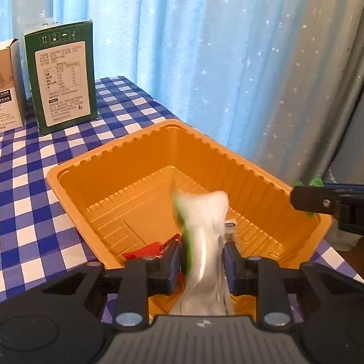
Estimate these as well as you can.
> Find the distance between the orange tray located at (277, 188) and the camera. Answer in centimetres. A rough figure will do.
28 centimetres
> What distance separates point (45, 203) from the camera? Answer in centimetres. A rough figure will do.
32 centimetres
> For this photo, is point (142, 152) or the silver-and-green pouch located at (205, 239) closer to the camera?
the silver-and-green pouch located at (205, 239)
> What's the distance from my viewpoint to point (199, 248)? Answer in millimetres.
138 millimetres
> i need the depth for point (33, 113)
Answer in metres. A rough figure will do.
0.51 metres
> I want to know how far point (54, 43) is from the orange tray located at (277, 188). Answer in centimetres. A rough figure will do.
42 centimetres
